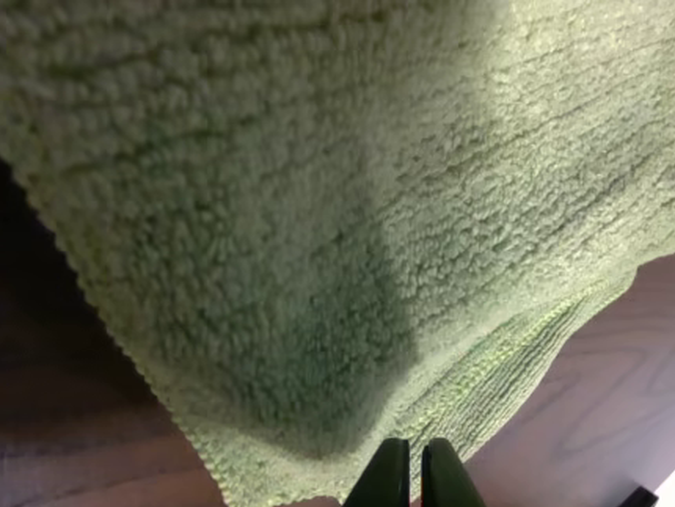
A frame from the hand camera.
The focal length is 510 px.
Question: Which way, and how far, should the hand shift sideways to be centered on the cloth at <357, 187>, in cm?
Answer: left by 0.7

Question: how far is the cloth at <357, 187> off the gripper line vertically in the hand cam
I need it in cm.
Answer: up by 5.1

